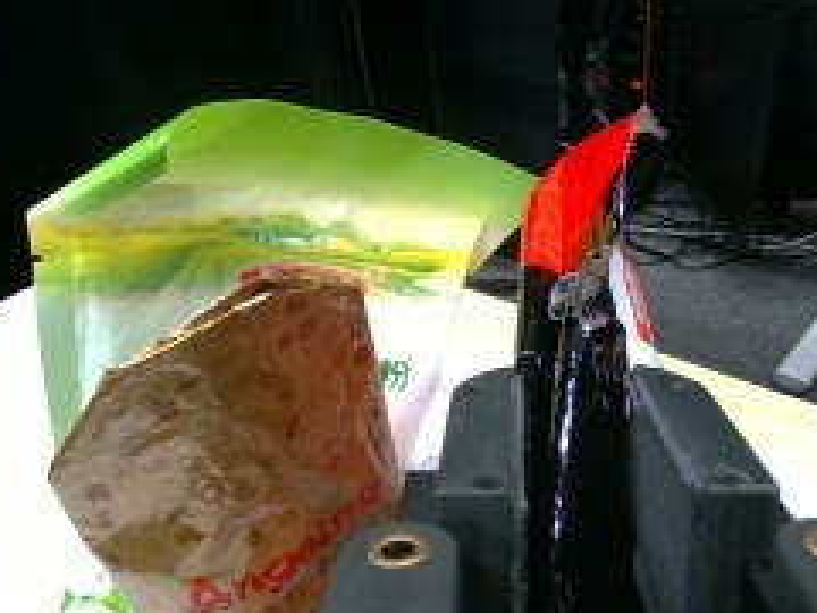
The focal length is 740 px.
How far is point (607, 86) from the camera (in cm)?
180.4
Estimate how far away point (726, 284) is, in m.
1.761
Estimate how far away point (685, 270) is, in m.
1.814
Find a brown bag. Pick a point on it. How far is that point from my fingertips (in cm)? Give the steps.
Where the fingertips would meet: at (571, 421), depth ~ 11.2 cm
Brown bag: at (226, 464), depth ~ 18.1 cm
Forward = object depth - fingertip depth = 18.1 - 11.2 = 6.9 cm
Right of the fingertips ~ -7.9 cm
Down from the fingertips ~ 1.5 cm
Straight-line distance = sqrt(forward**2 + right**2 + down**2) = sqrt(6.9**2 + (-7.9)**2 + 1.5**2) = 10.6 cm
